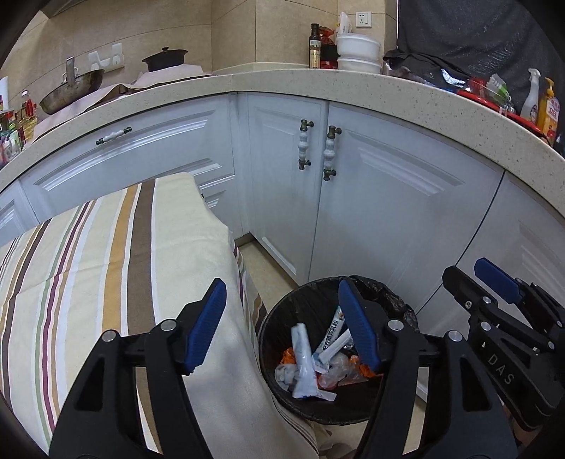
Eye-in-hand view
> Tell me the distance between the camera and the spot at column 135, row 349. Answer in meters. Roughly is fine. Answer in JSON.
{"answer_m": 0.06}
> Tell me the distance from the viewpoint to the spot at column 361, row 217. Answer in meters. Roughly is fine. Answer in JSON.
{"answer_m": 0.43}
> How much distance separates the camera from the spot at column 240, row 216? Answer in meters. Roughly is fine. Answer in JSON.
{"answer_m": 0.94}
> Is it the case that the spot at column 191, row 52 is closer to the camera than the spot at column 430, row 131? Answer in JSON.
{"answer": false}
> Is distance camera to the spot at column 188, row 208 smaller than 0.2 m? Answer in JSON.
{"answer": false}
